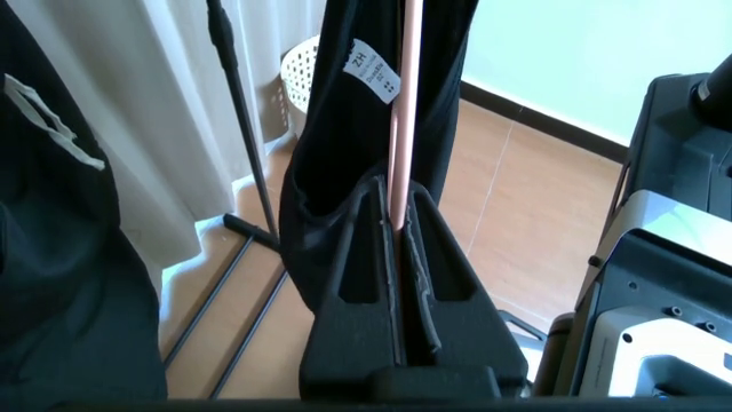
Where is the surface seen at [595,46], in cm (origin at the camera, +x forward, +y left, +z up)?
(128.3, -81.6, 56.0)

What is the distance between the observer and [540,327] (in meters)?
1.19

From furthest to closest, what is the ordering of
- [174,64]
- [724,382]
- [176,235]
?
1. [176,235]
2. [174,64]
3. [724,382]

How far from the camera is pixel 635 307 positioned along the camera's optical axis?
32.8 centimetres

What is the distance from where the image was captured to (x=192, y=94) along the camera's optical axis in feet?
2.75

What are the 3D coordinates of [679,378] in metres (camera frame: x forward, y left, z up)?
(0.288, -0.251, -0.136)

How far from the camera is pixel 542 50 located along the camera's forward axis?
1386 mm

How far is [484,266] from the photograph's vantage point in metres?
1.28

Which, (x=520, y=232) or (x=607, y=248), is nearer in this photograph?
(x=607, y=248)

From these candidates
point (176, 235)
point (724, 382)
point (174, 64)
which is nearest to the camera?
point (724, 382)

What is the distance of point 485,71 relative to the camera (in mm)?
1571

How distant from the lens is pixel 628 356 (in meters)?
0.29

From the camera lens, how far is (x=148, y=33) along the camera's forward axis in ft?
2.16

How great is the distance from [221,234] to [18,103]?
96.0cm

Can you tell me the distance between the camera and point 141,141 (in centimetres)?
82.7

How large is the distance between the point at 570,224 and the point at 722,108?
1.10 meters

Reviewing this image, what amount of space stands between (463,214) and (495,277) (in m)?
0.26

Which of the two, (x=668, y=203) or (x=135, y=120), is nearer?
(x=668, y=203)

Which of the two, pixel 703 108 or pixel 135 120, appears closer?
pixel 703 108

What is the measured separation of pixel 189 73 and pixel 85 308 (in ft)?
1.92

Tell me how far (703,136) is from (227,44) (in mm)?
611

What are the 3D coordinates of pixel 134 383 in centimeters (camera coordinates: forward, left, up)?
(44.3, 27.7, -21.6)

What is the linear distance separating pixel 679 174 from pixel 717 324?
0.15m
